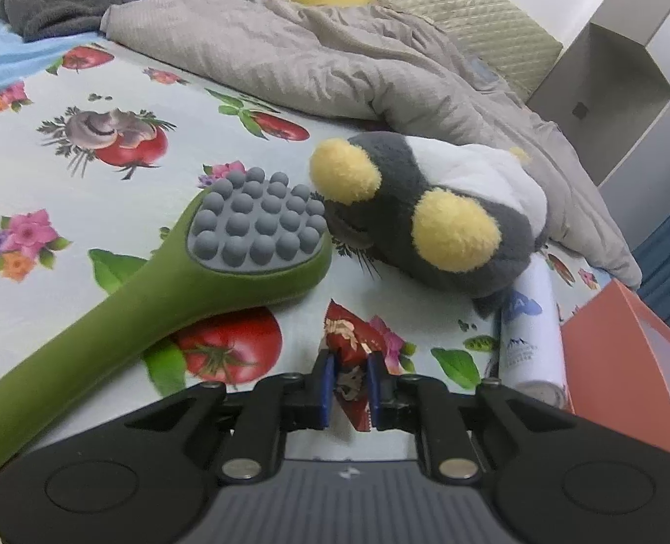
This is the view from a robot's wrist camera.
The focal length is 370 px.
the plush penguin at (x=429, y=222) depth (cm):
21.9
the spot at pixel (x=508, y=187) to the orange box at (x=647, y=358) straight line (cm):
19.4
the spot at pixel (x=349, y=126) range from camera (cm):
47.2
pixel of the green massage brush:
(x=166, y=289)
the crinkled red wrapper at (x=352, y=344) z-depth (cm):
14.9
